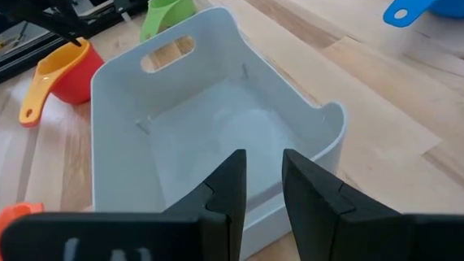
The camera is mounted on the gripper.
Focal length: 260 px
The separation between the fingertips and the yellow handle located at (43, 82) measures 351 mm.
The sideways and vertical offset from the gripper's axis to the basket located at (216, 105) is 39 mm left and 31 mm down.
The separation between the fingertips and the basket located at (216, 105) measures 180 mm.
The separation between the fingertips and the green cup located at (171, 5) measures 374 mm.
